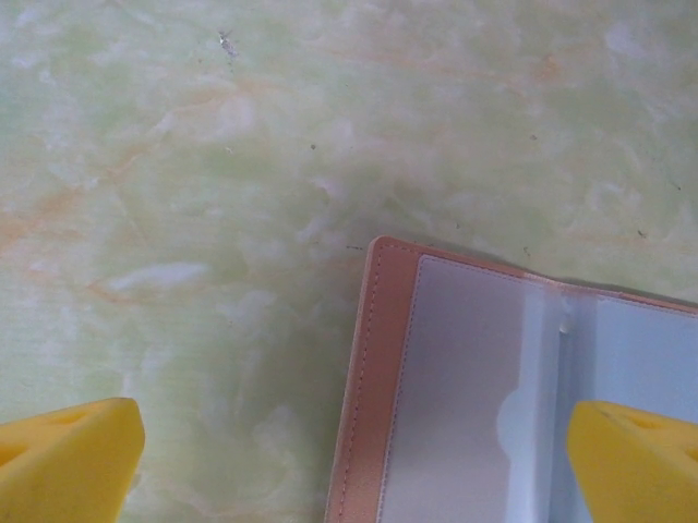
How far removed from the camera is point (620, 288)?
169mm

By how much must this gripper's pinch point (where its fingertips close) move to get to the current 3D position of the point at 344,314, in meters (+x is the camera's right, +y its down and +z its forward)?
(-0.003, -0.011, 0.053)

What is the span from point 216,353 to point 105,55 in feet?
0.37

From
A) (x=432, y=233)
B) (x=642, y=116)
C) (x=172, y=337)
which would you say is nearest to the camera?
(x=172, y=337)

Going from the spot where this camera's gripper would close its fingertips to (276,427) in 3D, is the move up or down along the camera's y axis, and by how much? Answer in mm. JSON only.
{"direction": "down", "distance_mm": 24}

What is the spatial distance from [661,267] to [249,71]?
0.18 meters

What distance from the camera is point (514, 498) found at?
0.15 meters

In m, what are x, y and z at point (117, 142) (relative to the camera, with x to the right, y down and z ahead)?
(-0.079, -0.041, 0.146)

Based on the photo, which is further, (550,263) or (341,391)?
(550,263)

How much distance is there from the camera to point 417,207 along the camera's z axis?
0.526 ft

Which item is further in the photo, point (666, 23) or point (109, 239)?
point (666, 23)

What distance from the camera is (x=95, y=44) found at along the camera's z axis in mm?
150

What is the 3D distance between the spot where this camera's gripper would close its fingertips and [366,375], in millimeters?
52

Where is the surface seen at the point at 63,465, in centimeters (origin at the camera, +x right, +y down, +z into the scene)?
(-4.7, 3.4, 7.0)

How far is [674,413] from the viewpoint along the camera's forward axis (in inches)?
6.37

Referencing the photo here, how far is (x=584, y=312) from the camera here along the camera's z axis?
0.16 metres

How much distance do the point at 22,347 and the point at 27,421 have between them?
67mm

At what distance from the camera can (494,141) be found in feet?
0.56

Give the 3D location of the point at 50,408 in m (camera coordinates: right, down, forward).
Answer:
(-0.090, 0.044, 0.128)

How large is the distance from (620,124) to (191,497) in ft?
0.71

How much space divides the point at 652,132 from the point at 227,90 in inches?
7.07

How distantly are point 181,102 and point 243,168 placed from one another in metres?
0.03

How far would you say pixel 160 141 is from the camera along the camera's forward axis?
0.15 meters

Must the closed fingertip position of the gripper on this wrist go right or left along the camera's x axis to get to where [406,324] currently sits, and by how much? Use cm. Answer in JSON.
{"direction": "right", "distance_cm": 1.9}

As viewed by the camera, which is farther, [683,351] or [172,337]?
[683,351]

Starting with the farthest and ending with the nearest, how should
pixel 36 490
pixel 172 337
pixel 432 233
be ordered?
pixel 432 233
pixel 172 337
pixel 36 490

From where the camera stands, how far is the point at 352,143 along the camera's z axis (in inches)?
6.31
